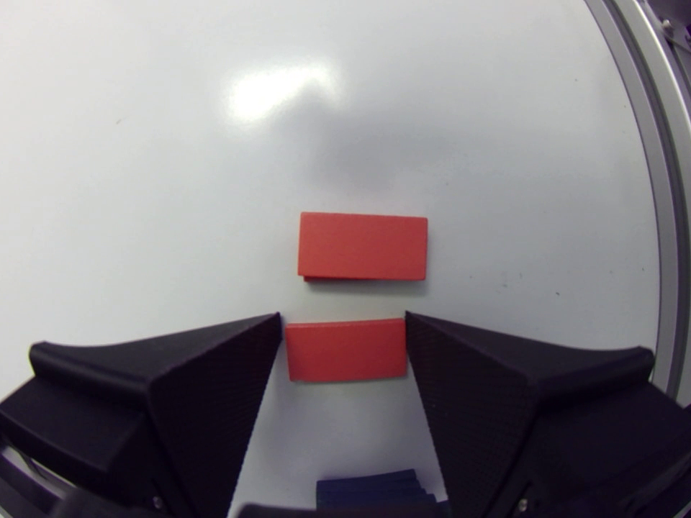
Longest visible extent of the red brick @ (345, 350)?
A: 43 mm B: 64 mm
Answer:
A
